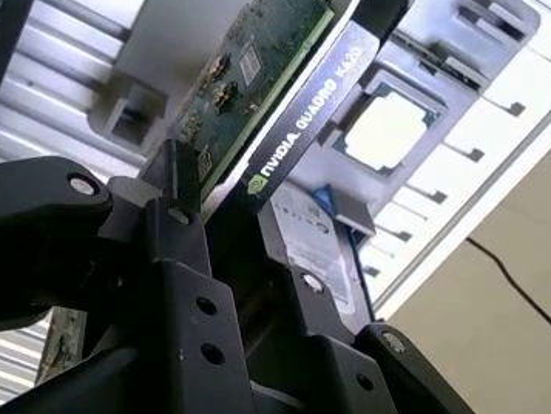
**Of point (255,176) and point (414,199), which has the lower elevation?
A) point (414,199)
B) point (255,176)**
A)

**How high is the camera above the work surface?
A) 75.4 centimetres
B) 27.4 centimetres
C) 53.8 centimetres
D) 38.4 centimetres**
D)

